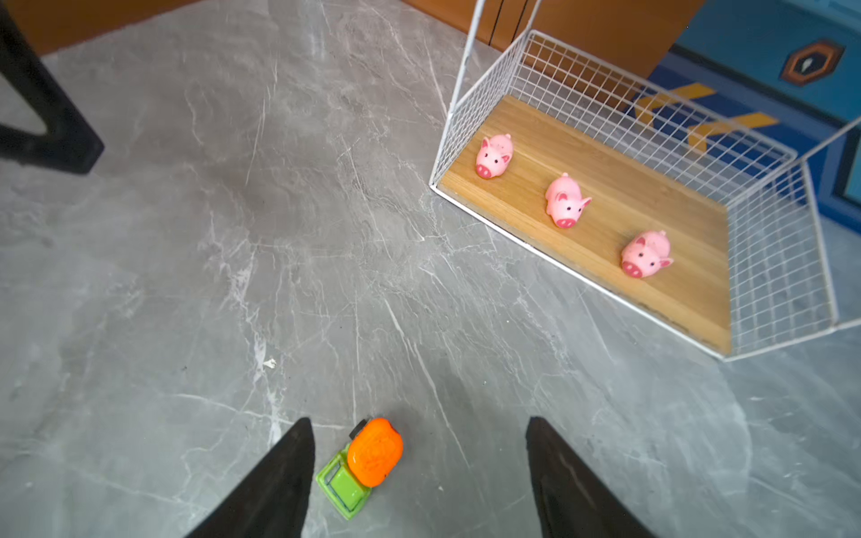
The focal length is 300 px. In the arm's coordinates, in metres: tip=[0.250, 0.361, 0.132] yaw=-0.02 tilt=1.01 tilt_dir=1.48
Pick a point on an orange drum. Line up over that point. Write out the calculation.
Orange drum: pixel (366, 465)
Where the gripper would land: (398, 441)
Offset right in the image ≈ -0.018 m
Offset up in the image ≈ -0.010 m
Image right, in the arm's axes = (cos(yaw), sin(yaw)) = (cos(-0.02), sin(-0.02)) = (1.000, -0.020)
Image up, in the arm's axes = (-sin(yaw), cos(yaw)) = (0.020, 1.000)
Move = offset right × image right + offset up × image up = -0.018 × (1.000, -0.020) + (-0.010) × (0.020, 1.000) = (-0.018, -0.010) m
New position = tip + move = (0.250, 0.361) + (-0.018, -0.010) = (0.232, 0.351) m
Length of the move = √((-0.018)² + (-0.010)²) = 0.021 m
Lined up before moving (within 0.02 m)? 0.021 ≥ 0.02, so no
